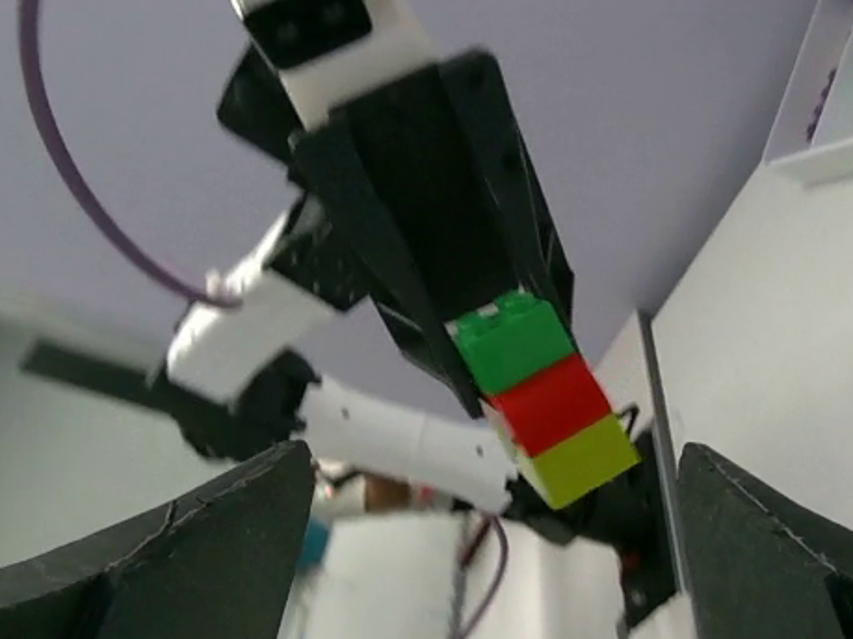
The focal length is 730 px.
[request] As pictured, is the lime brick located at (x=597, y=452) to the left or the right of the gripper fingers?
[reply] right
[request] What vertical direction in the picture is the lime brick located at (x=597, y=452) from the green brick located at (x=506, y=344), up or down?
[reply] down
